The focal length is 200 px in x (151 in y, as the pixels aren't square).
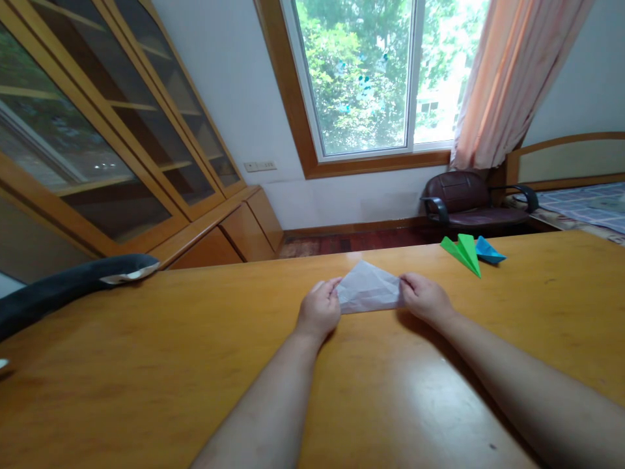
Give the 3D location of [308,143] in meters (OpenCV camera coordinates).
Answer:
(-0.023, -0.875, 1.498)

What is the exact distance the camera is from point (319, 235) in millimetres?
2017

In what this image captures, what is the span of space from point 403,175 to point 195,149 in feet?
4.752

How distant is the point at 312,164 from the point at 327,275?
4.487ft

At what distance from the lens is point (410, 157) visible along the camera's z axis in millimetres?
1496

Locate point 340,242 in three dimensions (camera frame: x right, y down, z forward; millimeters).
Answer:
(267, 104, 1896)

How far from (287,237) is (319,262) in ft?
5.039

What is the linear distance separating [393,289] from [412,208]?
164.3 cm

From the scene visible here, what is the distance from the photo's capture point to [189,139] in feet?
3.778

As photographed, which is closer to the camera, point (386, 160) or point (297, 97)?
point (297, 97)

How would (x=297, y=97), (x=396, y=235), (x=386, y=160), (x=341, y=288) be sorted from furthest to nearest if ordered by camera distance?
(x=396, y=235) → (x=386, y=160) → (x=297, y=97) → (x=341, y=288)

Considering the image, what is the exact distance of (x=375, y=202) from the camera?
1.786 metres

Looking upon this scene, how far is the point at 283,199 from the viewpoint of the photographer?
186.6 cm

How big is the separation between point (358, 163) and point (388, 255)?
4.287 ft

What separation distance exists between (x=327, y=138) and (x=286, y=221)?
4086 mm

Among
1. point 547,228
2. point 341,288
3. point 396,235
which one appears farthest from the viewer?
point 396,235

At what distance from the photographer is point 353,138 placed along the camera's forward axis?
470.0 centimetres

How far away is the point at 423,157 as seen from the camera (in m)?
1.467

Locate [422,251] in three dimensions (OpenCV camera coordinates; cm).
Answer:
(30.9, 6.5, 53.6)

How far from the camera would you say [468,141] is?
1.332m

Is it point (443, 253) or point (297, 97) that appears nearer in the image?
point (443, 253)

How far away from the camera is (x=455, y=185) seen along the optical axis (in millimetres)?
1433

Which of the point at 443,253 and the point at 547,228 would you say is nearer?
the point at 443,253
